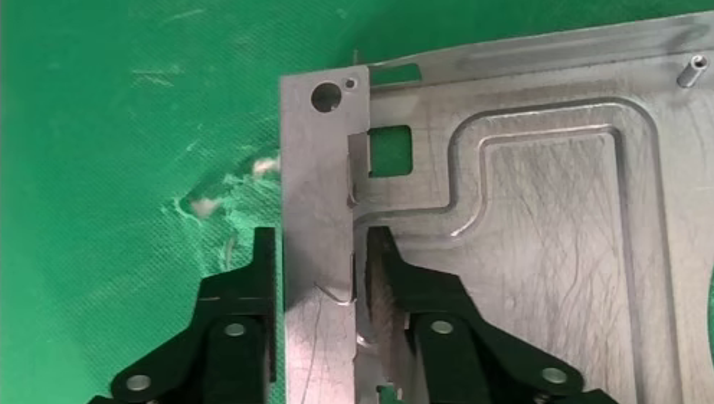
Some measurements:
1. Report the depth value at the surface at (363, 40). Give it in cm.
19.4cm
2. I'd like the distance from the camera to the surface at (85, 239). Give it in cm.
19.5cm
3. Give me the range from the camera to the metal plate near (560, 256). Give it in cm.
17.1cm
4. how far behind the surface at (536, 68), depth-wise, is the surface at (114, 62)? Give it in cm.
3.2cm
